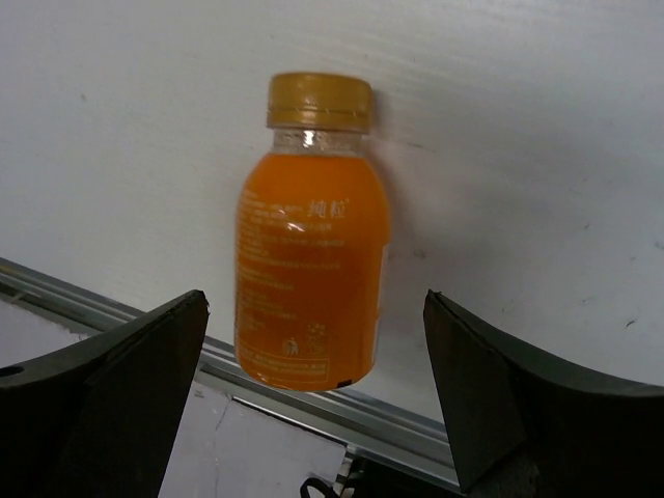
Question: Let me know the length of the orange-filled bottle. [mm] Roughly is fine.
Answer: 116 millimeters

Question: Is the width of the orange-filled bottle above 20 millimeters?
Answer: Yes

Question: Find the depth of the orange-filled bottle. [mm] Roughly is fine.
Answer: 141 millimeters

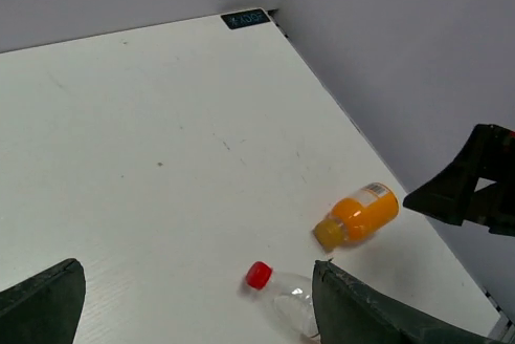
Question: Let me know the length of the bottle at (359, 214). [mm] Roughly is fine.
Answer: 125 millimeters

Question: Is the width of the bottle at (359, 214) above 30 millimeters?
Answer: Yes

Question: Find the depth of the bottle at (359, 214). [mm] Roughly is fine.
Answer: 562 millimeters

